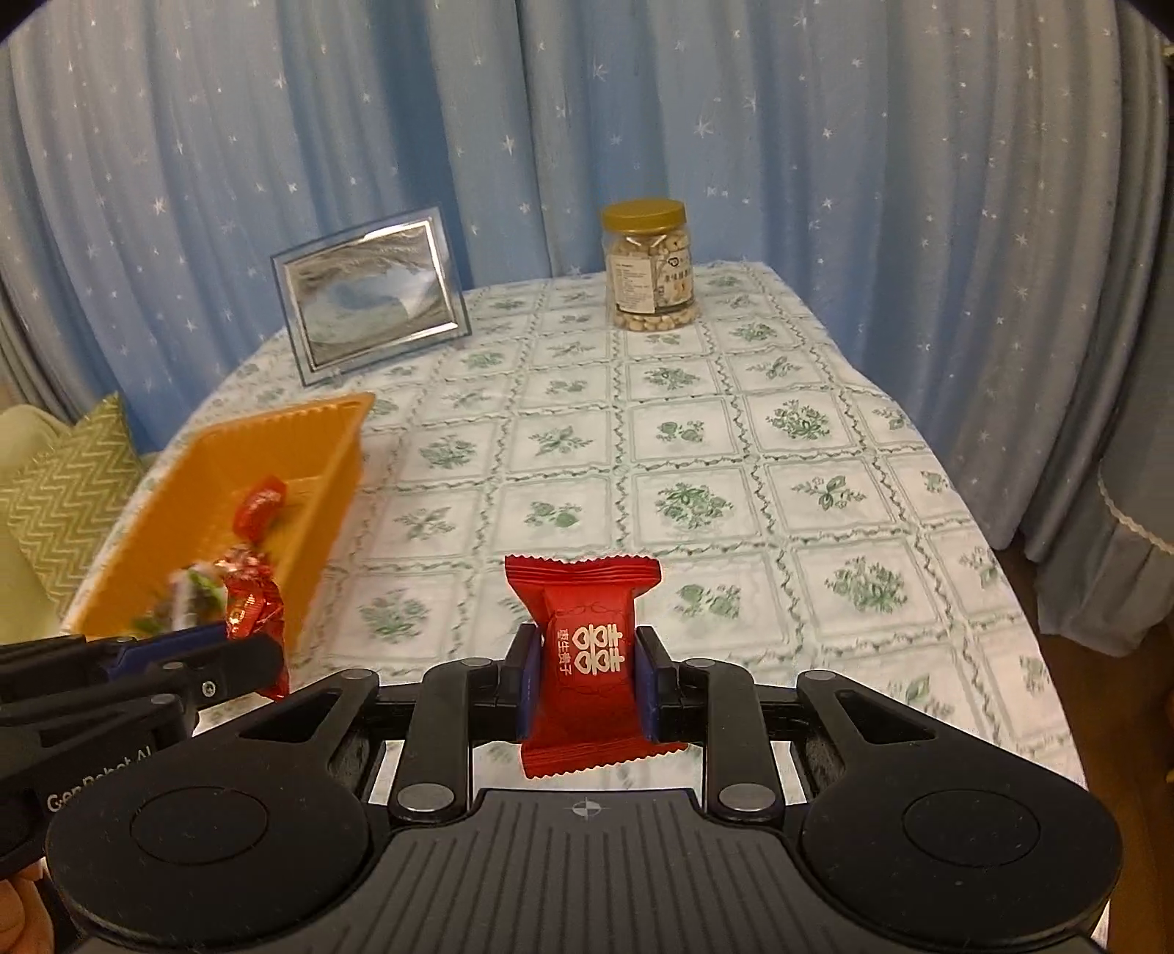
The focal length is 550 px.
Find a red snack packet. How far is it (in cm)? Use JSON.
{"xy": [580, 607], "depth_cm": 13.7}
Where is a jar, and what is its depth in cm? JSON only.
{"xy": [646, 236], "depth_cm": 52.4}
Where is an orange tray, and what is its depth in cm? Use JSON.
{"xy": [307, 445], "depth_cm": 44.8}
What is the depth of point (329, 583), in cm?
36.3
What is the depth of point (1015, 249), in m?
0.740
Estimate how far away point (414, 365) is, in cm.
60.3
